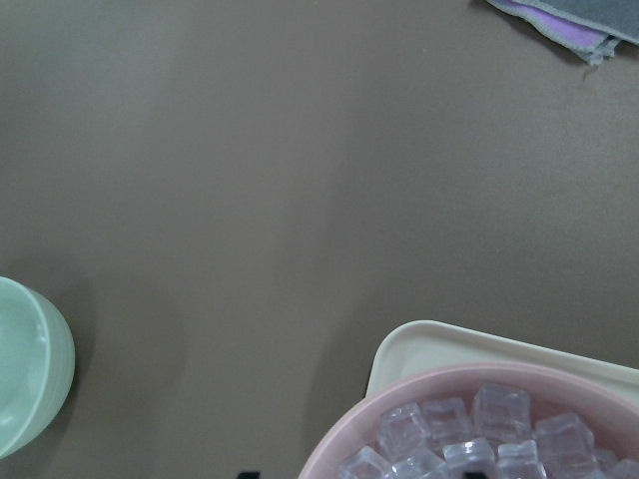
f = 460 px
What's the camera's distance to the point at x=69, y=75?
Answer: The point at x=69, y=75 has a depth from the camera of 453 millimeters.
If you stretched a string from the point at x=254, y=30 straight to the point at x=6, y=448, how long would it be?
Answer: The point at x=254, y=30 and the point at x=6, y=448 sit about 372 millimeters from each other.
How far away from the viewer does the point at x=386, y=208 sit?
Answer: The camera sees the point at x=386, y=208 at a depth of 341 millimeters.
